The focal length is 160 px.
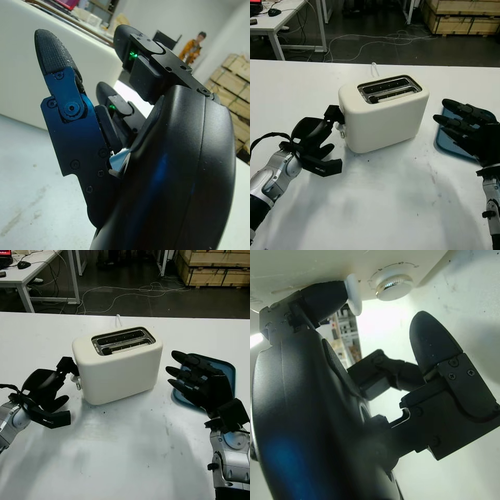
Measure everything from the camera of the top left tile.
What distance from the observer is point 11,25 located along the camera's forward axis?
18.4 cm

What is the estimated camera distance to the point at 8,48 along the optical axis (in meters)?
0.199

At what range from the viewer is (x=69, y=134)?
6.9 centimetres

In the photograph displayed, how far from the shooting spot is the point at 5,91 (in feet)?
0.764

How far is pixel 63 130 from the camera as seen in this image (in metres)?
0.069

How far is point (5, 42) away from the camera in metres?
0.195
